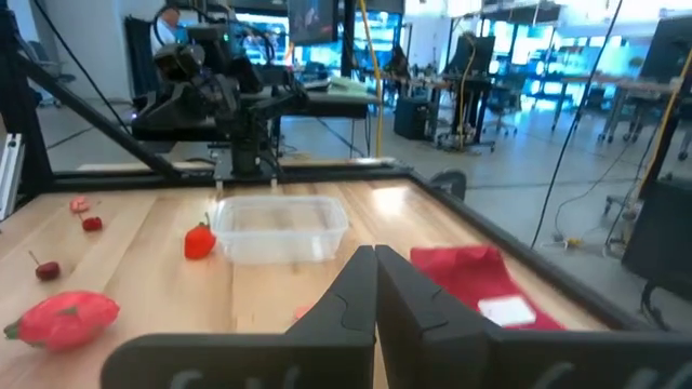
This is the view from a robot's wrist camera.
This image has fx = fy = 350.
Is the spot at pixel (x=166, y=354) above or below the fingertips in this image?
The spot at pixel (x=166, y=354) appears below the fingertips in the image.
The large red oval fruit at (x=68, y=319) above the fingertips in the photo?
No.
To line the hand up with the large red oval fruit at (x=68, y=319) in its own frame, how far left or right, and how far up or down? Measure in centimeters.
Go 24.4 centimeters left and 14.5 centimeters down.
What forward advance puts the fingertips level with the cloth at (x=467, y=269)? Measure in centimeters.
About 25.5 centimeters.
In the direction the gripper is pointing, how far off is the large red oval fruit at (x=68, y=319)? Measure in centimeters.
14.3 centimeters forward.
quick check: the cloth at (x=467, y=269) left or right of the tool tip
That's right.
